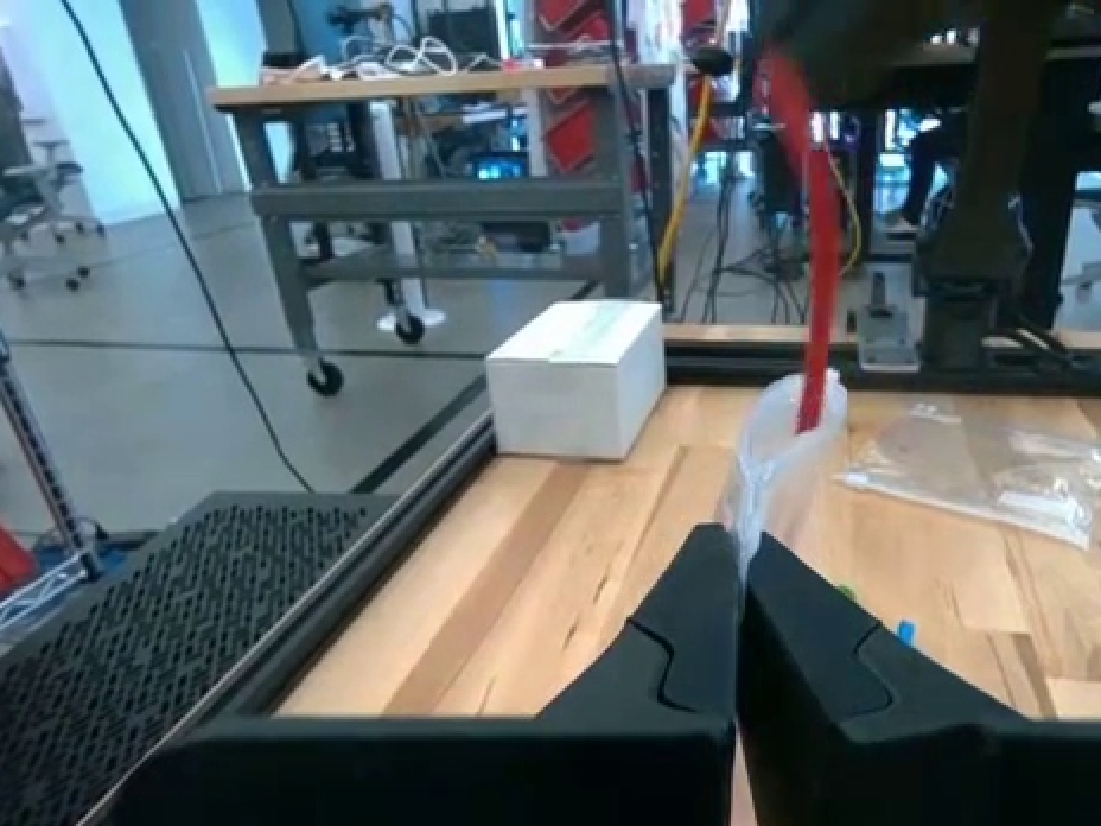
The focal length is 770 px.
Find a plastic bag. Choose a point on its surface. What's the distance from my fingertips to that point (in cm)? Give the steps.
Where the fingertips would meet: at (734, 569), depth ≈ 11.0 cm
Plastic bag: at (993, 471), depth ≈ 54.5 cm
Ahead = object depth - fingertip depth = 54.5 - 11.0 = 43.5 cm
Right of the fingertips ≈ 22.4 cm
Down from the fingertips ≈ 0.7 cm
Straight-line distance = √(ahead² + right² + down²) = √(43.5² + 22.4² + 0.7²) = 48.9 cm
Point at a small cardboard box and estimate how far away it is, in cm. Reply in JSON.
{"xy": [575, 369], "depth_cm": 56.1}
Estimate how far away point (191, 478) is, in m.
2.226
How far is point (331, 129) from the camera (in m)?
2.983
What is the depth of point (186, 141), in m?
5.028
